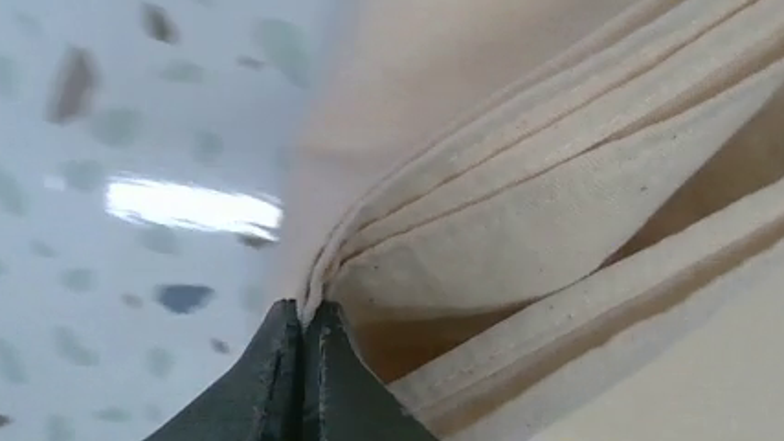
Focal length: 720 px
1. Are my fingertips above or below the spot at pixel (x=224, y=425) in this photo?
above
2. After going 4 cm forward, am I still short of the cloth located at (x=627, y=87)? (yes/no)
yes
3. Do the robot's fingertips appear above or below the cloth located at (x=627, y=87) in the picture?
below
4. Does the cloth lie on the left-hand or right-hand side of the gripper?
right
